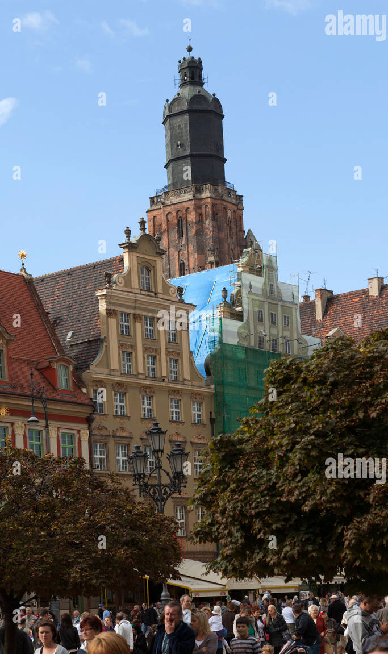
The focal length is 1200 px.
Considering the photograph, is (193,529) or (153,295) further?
(153,295)

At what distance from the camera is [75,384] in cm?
4645

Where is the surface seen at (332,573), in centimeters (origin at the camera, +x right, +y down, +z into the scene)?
(277, 493, 2392)

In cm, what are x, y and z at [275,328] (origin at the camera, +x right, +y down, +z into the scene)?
(386, 5, 5687)

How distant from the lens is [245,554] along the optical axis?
25.1m

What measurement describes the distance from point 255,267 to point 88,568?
107ft

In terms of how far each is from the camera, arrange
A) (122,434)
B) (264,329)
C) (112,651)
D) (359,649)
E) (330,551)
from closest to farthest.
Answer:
1. (112,651)
2. (359,649)
3. (330,551)
4. (122,434)
5. (264,329)

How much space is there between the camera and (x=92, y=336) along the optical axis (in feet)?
159

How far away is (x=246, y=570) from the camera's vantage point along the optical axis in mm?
25046

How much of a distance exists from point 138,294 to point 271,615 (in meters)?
26.8

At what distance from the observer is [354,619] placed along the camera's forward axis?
17.5 m

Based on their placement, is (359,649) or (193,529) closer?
(359,649)

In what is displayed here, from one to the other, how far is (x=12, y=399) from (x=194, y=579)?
9.50 m

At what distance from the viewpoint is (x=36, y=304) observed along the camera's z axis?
160ft

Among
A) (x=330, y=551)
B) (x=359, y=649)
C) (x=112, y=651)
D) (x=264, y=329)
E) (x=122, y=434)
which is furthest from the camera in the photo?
(x=264, y=329)

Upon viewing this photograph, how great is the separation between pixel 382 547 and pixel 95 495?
8.96 metres

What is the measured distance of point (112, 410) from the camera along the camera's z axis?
156ft

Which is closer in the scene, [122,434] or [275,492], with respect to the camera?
[275,492]

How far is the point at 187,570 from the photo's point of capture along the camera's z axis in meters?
39.9

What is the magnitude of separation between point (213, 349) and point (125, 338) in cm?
575

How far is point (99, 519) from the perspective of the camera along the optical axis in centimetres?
2771

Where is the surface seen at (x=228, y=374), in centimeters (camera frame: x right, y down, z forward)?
(152, 209, 5235)

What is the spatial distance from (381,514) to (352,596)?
1366 cm
